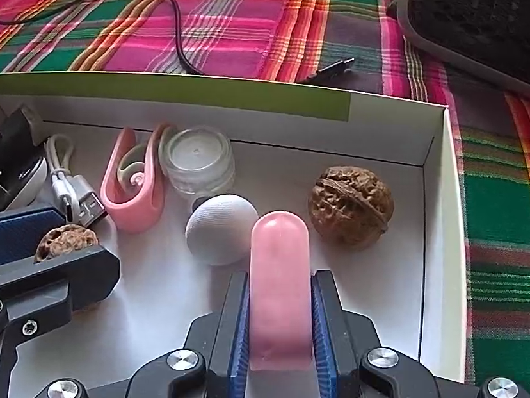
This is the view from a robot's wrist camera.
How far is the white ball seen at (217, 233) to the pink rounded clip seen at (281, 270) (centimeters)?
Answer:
Roughly 3 cm
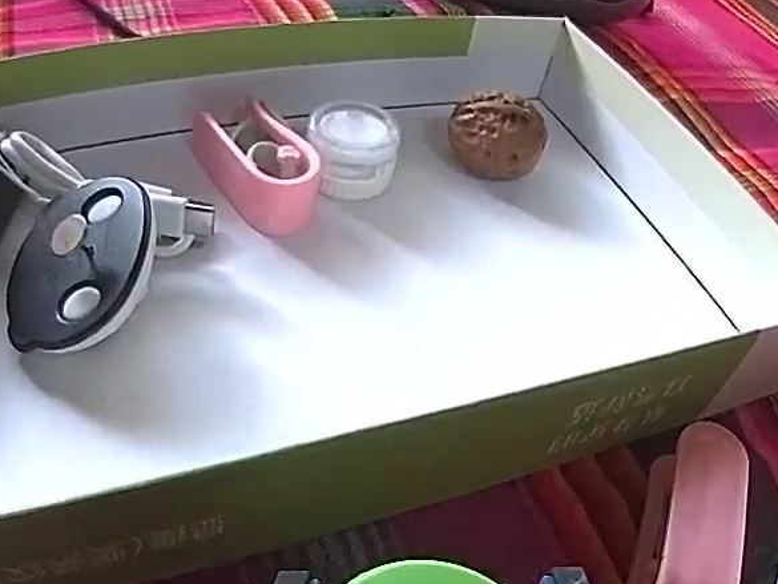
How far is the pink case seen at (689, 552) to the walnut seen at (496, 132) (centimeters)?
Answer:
Roughly 14 cm
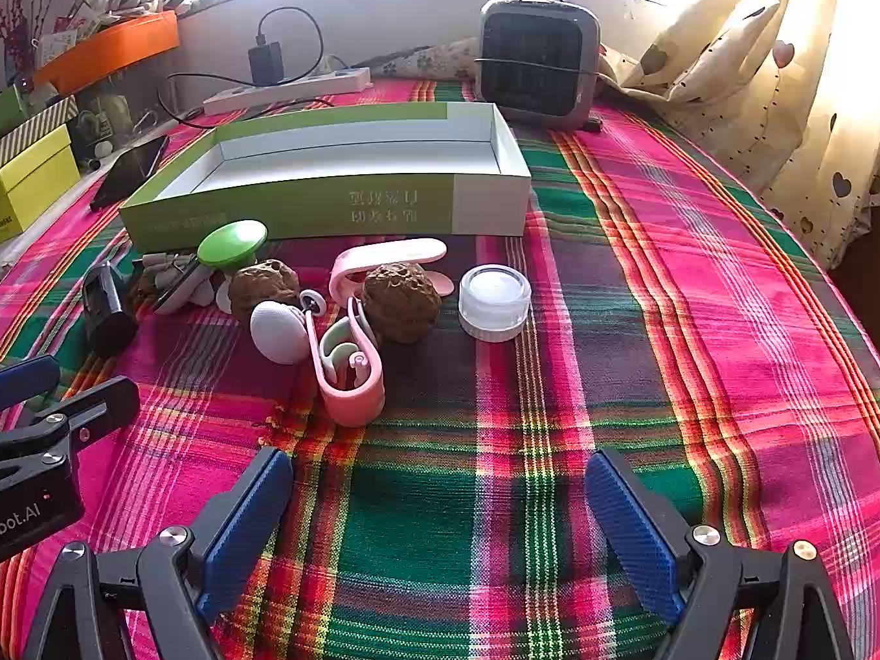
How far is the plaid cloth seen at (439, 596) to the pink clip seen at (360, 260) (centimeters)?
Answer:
Roughly 12 cm
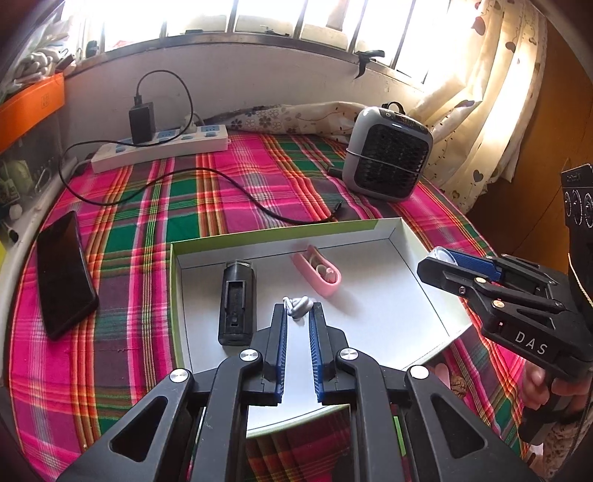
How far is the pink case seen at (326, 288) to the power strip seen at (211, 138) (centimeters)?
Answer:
Roughly 30 cm
